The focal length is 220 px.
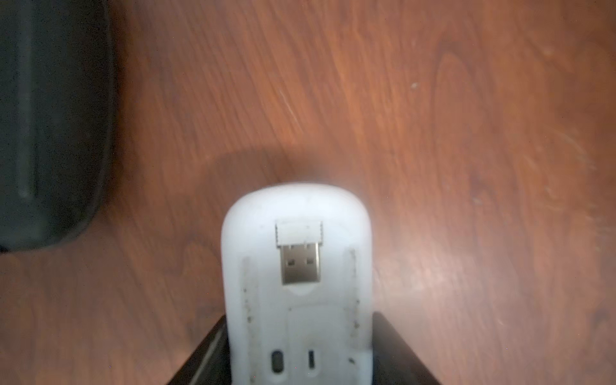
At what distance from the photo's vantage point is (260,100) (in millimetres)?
95

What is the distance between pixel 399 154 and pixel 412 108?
0.065 feet

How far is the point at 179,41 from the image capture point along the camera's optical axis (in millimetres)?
92

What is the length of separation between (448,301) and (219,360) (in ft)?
0.35

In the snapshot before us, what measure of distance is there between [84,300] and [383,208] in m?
0.15

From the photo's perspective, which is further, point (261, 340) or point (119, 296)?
point (119, 296)

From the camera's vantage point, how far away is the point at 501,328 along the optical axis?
0.357 ft

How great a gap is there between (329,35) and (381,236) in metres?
0.09

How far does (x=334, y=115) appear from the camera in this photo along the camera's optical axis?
0.10m

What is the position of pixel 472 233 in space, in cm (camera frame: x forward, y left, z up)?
(10.3, -8.1, -1.6)

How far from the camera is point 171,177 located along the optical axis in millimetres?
98

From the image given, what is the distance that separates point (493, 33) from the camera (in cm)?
9.4

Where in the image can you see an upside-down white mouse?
[296,283]

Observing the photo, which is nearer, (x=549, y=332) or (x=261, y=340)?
(x=261, y=340)

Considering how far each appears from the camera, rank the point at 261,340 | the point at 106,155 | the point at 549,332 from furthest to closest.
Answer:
the point at 549,332
the point at 106,155
the point at 261,340

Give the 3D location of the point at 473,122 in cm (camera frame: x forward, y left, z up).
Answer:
(9.8, -7.7, 3.2)

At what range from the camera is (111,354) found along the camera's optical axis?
0.11 m

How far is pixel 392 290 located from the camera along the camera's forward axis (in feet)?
0.35
